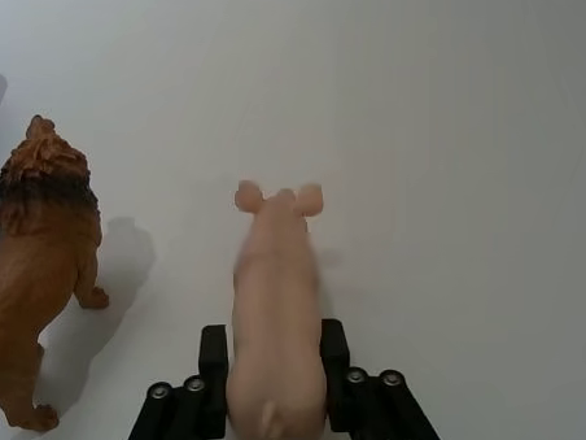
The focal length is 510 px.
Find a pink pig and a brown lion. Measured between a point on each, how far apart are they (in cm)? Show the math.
Pink pig: at (275, 291), depth: about 16.2 cm
Brown lion: at (33, 277), depth: about 16.2 cm
Difference in the image plane: about 7.7 cm
Depth difference = 16.2 - 16.2 = 0.0 cm
Straight-line distance = sqrt(difference in the image plane^2 + depth difference^2) = sqrt(7.7^2 + 0.0^2) = 7.7 cm
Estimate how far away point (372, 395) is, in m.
0.141
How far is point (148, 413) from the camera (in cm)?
13.8
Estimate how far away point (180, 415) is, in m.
0.137
